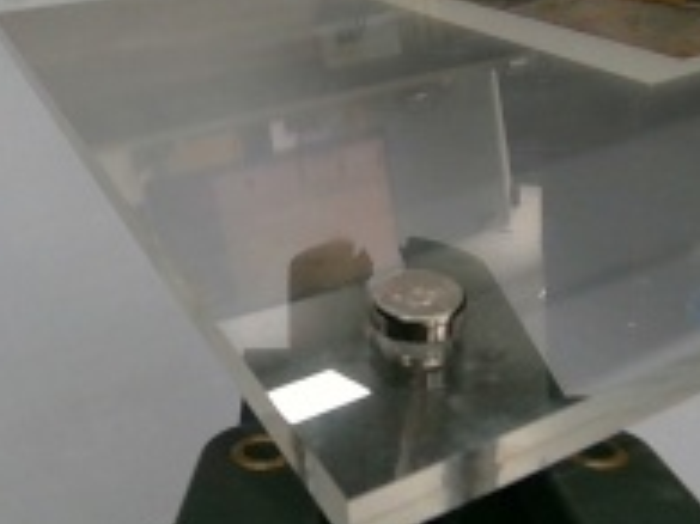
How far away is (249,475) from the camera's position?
7.3 cm

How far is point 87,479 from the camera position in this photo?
5.25 inches

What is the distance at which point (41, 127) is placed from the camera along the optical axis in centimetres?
19.6

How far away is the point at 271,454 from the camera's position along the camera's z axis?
0.251 ft

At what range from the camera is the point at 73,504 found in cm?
13.0

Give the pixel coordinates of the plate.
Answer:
(256, 87)

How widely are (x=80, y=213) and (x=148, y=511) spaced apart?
0.076m

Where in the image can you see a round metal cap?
(414, 314)

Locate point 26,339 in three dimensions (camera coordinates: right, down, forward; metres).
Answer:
(-0.065, 0.015, 0.152)

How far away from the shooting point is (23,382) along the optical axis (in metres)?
0.145

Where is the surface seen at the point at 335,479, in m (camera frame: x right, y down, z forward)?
(-0.001, 0.018, 0.066)

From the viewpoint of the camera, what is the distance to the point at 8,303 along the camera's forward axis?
15.7 centimetres

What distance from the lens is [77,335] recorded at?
0.505 feet
